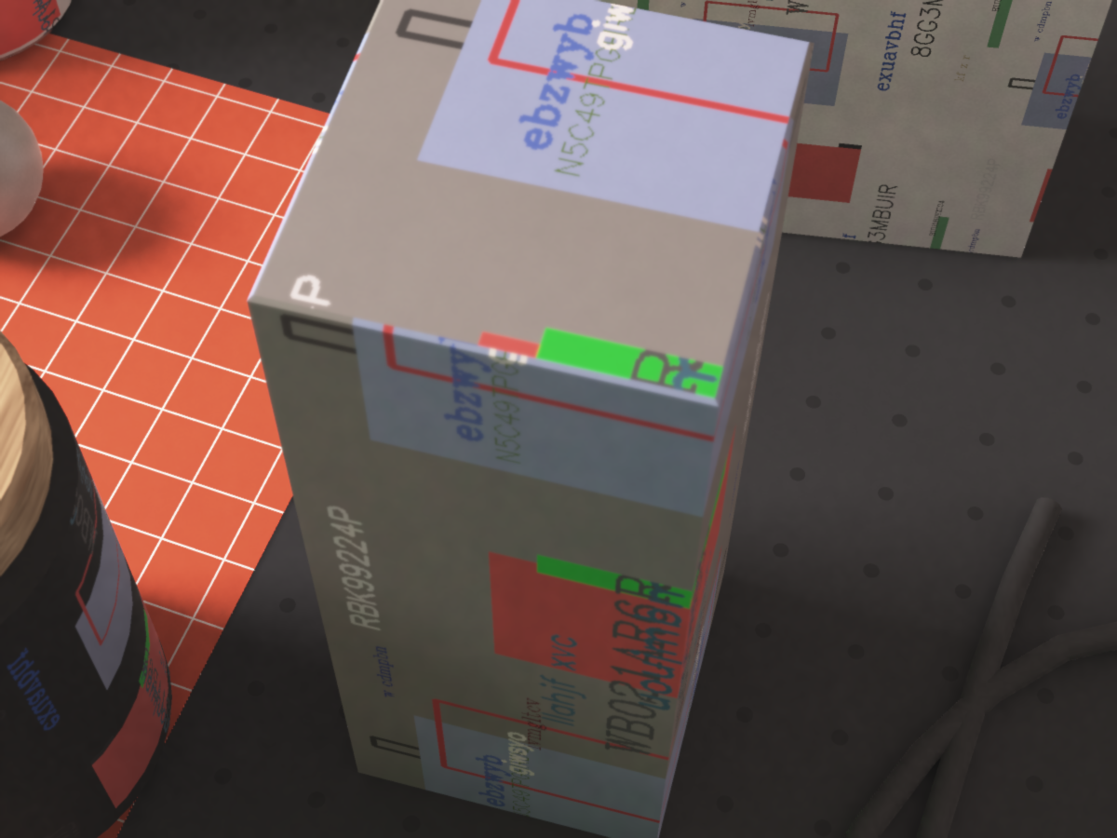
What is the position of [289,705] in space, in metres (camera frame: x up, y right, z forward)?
(-0.070, -0.066, 0.447)

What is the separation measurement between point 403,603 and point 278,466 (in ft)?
0.461

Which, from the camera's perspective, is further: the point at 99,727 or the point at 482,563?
the point at 99,727

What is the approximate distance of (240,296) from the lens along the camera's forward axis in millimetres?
512

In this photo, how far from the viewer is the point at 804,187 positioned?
0.507 m

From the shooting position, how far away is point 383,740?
415 mm

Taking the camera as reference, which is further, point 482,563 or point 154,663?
point 154,663

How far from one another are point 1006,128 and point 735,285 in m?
0.225

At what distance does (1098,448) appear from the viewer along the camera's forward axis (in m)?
0.487

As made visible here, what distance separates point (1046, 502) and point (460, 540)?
8.07 inches

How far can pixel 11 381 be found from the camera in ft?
1.119

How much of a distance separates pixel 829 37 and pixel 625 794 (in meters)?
0.194

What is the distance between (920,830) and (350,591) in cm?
15.6

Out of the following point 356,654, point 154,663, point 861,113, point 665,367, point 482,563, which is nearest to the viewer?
point 665,367

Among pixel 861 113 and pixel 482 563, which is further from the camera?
pixel 861 113

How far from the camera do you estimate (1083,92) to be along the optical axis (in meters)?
0.555

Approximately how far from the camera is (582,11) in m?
0.308

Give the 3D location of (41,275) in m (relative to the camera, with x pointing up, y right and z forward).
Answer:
(0.041, -0.146, 0.516)

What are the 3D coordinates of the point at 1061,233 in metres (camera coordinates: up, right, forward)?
(0.053, 0.145, 0.526)

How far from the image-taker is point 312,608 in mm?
461

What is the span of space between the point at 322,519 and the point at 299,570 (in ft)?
0.458

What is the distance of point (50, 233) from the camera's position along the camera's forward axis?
524mm

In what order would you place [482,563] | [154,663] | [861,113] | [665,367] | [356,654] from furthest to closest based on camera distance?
[861,113]
[154,663]
[356,654]
[482,563]
[665,367]
